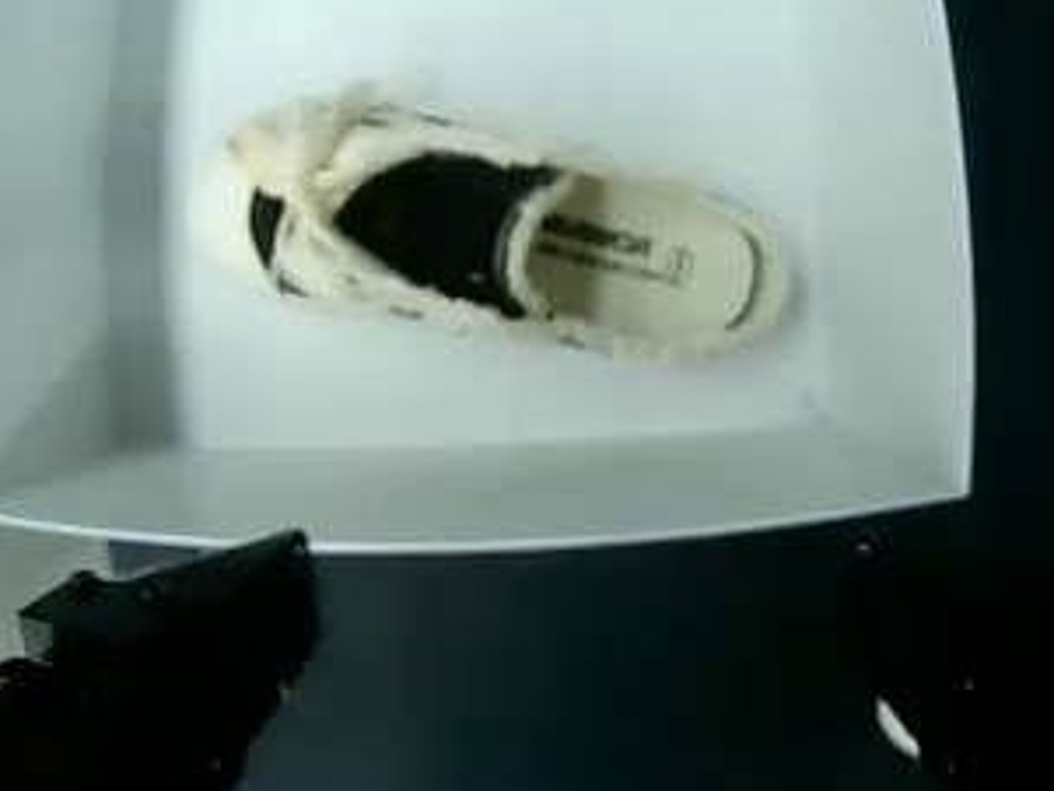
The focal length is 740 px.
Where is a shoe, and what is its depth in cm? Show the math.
Location: (358, 201)
Opposite edges: (465, 332), (519, 143)
Span in the image = √((519 - 465)² + (332 - 143)²) = 197 px
Physical span ≈ 7.7 cm
Distance = focal length × physical span / span in the image = 740 × 7.7 / 197 = 28.9 cm
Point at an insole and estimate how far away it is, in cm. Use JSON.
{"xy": [632, 260], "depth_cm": 31.7}
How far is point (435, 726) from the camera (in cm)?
34.6
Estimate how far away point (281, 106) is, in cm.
34.1
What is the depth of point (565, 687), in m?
0.346
